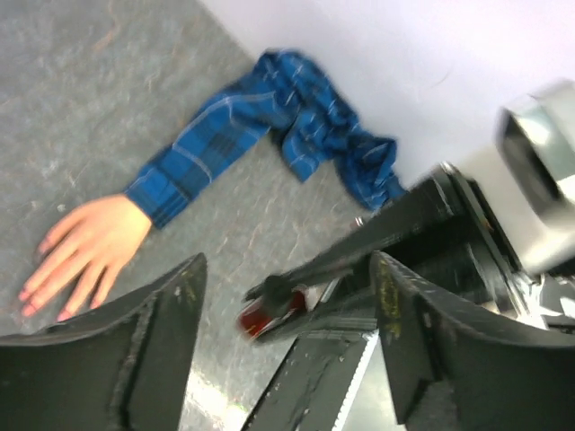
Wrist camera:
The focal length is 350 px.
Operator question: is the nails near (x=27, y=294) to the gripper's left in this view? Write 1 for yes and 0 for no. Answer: 1
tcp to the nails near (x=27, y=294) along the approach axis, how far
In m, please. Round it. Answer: 0.09 metres
